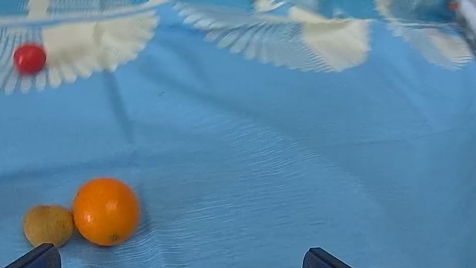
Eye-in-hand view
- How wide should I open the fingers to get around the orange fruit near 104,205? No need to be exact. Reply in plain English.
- It measures about 36 mm.
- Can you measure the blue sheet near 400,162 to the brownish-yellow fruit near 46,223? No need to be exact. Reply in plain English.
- Somewhere around 268 mm.
